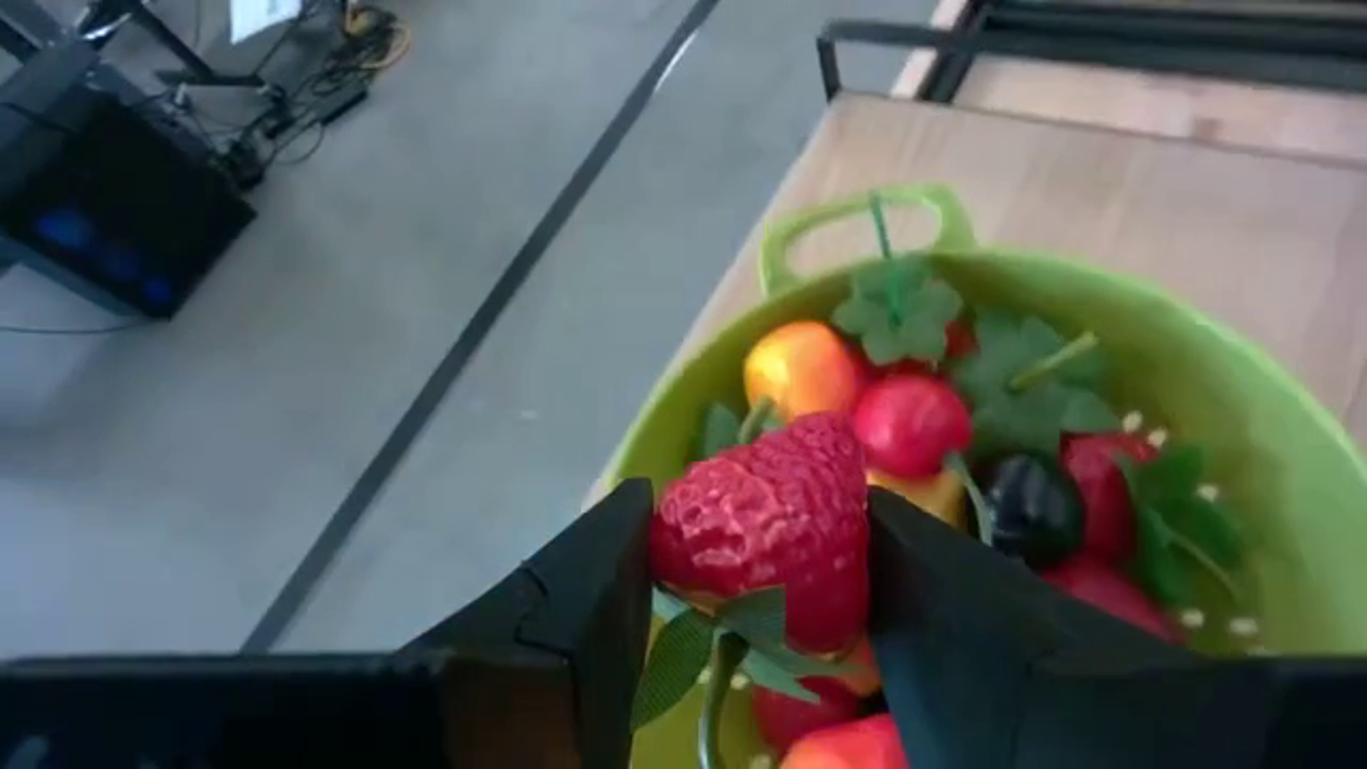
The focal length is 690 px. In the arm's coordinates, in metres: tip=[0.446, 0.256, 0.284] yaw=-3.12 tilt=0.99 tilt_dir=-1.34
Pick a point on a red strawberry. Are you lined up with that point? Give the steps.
Red strawberry: pixel (774, 520)
Where the gripper would land if lowered vertically: (753, 511)
Error right in the image ≈ 0.007 m
Error up in the image ≈ -0.010 m
Image right, in the arm's axes = (cos(yaw), sin(yaw)) = (cos(-3.12), sin(-3.12)) = (-1.000, -0.022)
Image up, in the arm's axes = (-sin(yaw), cos(yaw)) = (0.022, -1.000)
Move = error right * image right + error up * image up = 0.007 * (-1.000, -0.022) + (-0.010) * (0.022, -1.000) = (-0.007, 0.010) m
Goal = tip + move = (0.446, 0.256) + (-0.007, 0.010) = (0.439, 0.266) m
Distance to move = sqrt((-0.007)^2 + 0.010^2) = 0.012 m
Lined up (within 0.02 m)? 0.012 < 0.02, so yes
